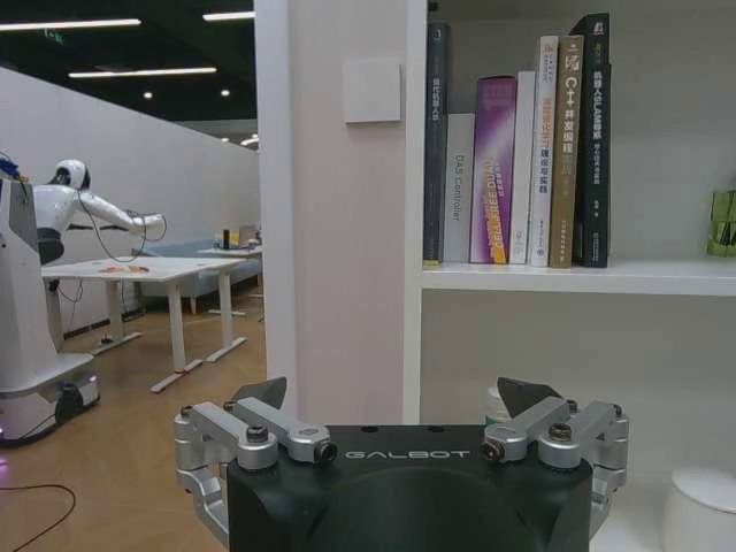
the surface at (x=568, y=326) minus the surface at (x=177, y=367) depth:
-237 cm
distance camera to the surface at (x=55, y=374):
231 cm
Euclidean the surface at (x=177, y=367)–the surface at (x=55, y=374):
81 cm
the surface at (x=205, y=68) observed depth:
607 cm
